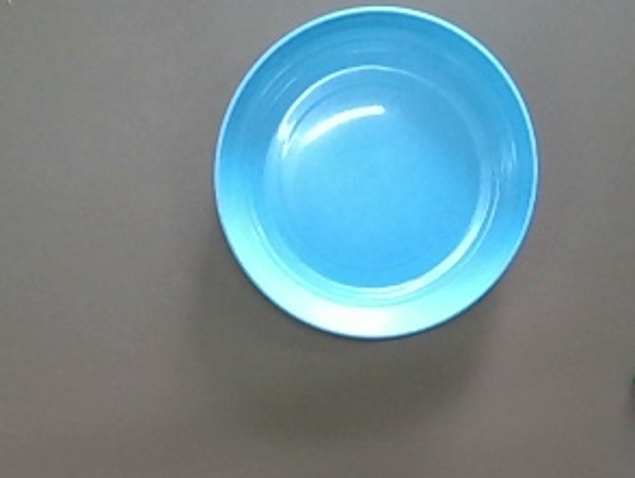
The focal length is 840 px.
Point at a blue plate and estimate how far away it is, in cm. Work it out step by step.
Pixel: (379, 156)
Edges: (375, 7), (375, 336)
Span in the image = 336 − 7 = 329 px
Real span ≈ 19.6 cm
Distance = focal length × real span ÷ span in the image = 840 × 19.6 ÷ 329 = 50.0 cm
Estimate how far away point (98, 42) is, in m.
0.514
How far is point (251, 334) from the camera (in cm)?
54.9
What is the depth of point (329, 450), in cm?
56.5
